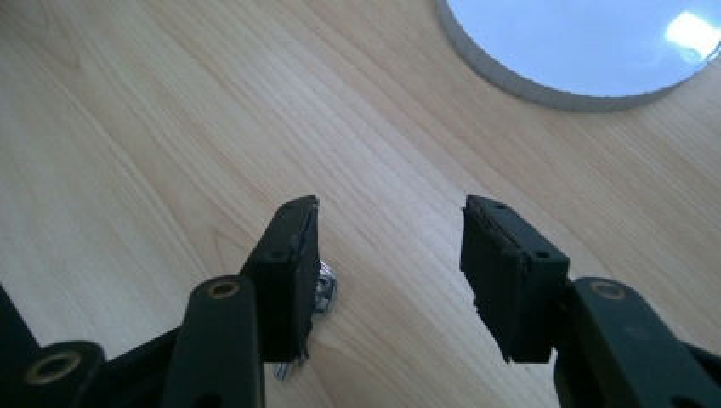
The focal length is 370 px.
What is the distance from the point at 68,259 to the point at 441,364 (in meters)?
0.20

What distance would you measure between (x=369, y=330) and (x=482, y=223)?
0.11 metres

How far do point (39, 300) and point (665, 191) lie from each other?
0.33 m

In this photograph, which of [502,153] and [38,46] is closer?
[502,153]

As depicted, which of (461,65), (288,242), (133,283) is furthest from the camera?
(461,65)

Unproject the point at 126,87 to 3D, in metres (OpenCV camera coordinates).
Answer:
(-0.140, -0.070, 0.220)

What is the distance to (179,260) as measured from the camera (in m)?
0.19

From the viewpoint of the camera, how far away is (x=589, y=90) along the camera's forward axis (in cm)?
19.4

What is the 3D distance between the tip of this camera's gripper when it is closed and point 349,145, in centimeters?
10.2

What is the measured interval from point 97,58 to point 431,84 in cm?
20.5

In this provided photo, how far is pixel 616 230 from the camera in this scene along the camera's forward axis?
0.618ft

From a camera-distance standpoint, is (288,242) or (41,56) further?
(41,56)

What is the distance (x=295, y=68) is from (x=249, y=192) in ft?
0.26

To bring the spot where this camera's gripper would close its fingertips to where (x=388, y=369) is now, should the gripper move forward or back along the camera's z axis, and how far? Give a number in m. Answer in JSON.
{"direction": "forward", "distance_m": 0.063}

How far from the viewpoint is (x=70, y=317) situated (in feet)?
0.61

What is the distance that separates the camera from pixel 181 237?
195 mm

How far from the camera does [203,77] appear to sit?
22.0 centimetres

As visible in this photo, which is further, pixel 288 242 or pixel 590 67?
pixel 590 67

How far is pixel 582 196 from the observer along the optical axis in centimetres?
19.3

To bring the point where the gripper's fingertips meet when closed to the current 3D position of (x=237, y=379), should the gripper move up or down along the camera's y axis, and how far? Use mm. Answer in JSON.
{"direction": "down", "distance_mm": 17}

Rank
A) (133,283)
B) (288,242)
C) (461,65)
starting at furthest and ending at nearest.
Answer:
1. (461,65)
2. (133,283)
3. (288,242)

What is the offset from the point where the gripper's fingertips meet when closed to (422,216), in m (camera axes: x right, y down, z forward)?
(0.024, 0.000, 0.081)

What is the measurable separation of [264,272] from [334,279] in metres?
0.11

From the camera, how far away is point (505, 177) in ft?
0.65

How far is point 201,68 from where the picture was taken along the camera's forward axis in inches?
8.72

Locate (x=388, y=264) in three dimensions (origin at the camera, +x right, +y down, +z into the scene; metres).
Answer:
(0.015, 0.031, 0.188)

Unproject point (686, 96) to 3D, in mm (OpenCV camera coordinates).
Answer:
(183, -60, 206)
